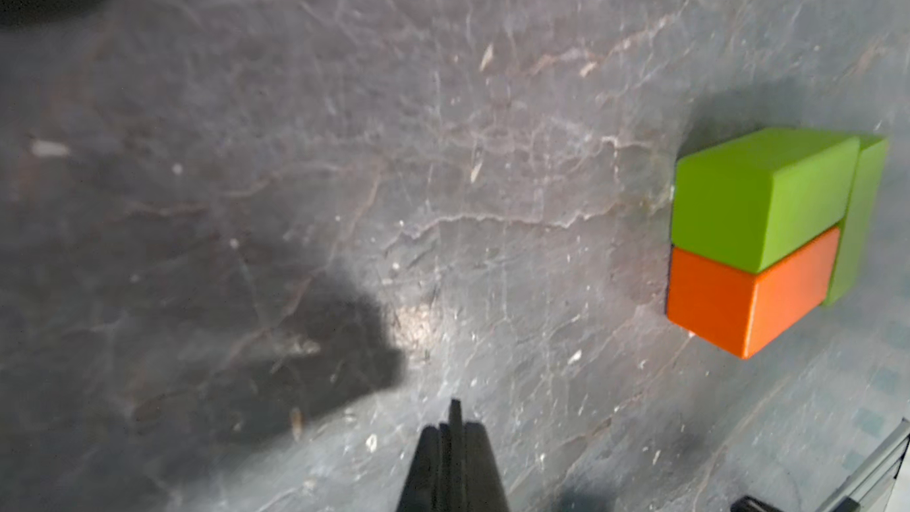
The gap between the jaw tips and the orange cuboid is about 10.8 centimeters.
